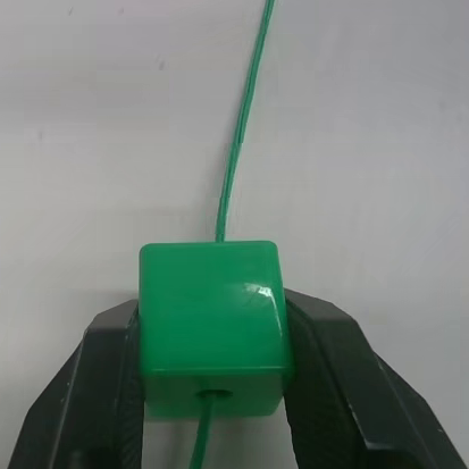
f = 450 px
Does a 0.06 m opening suffice to grasp the dark green block across its width?
A) No
B) Yes
-> B
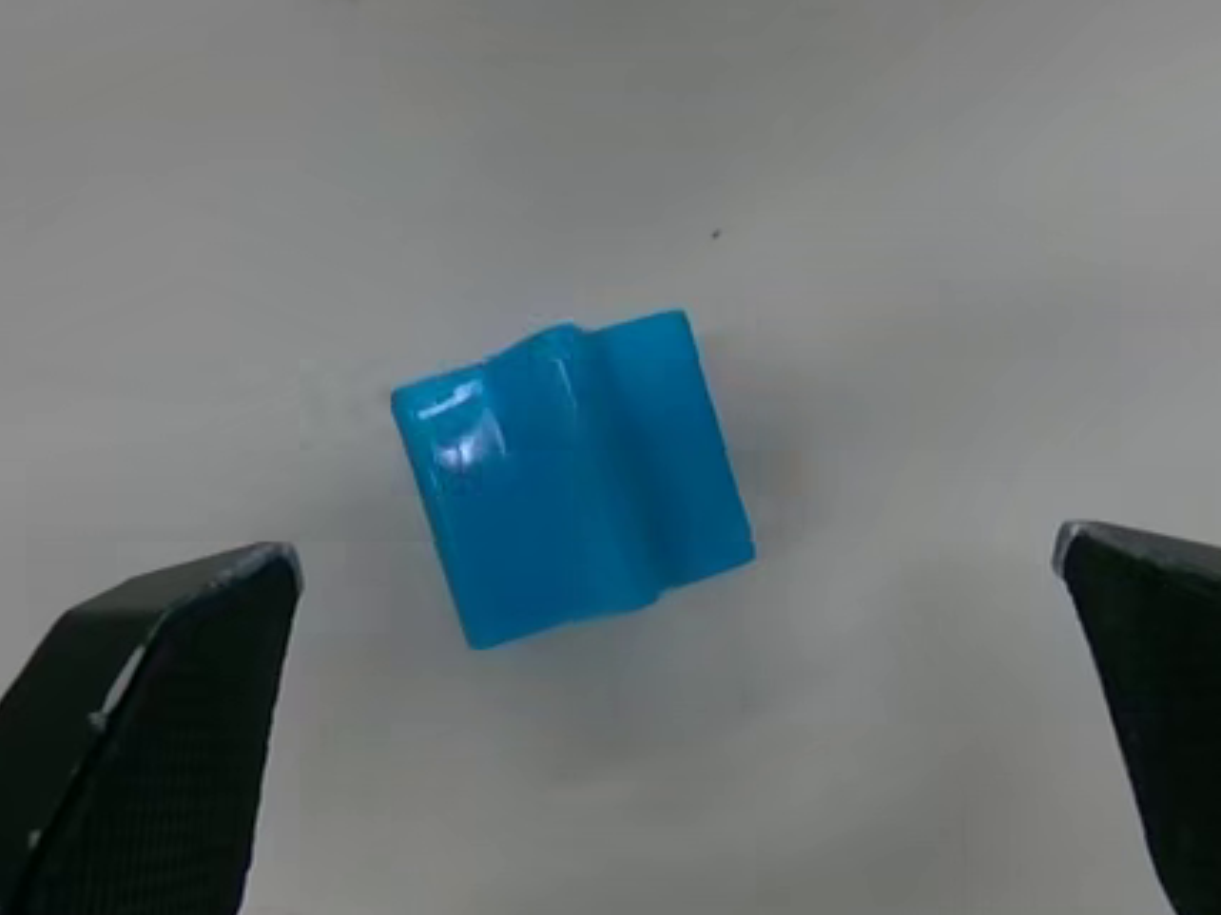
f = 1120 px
Does a 0.016 m opening suffice to grasp the block across its width?
A) Yes
B) No
-> B
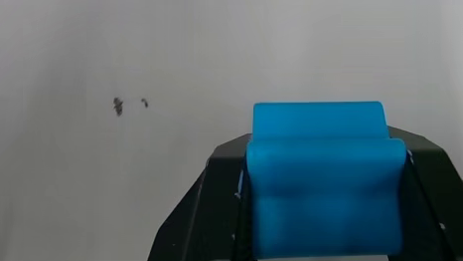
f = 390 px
Does a 0.01 m opening suffice to grasp the blue block across its width?
A) No
B) Yes
-> A
